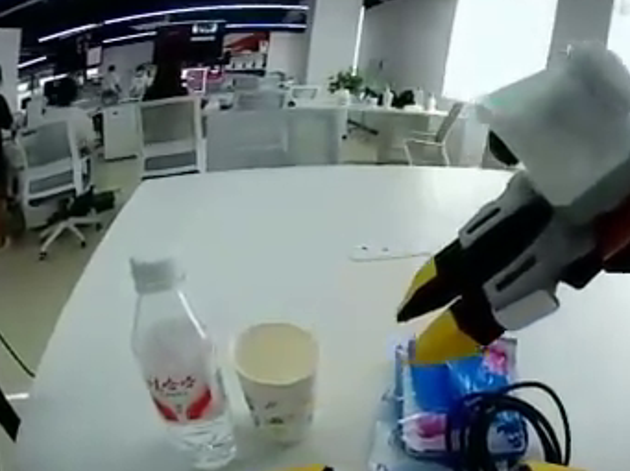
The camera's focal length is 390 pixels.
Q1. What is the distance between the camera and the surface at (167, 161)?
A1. It's 242.3 cm away.

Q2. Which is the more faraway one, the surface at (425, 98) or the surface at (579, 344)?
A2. The surface at (425, 98) is deeper.

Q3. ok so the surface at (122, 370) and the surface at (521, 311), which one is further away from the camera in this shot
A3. The surface at (122, 370) is the more distant one.

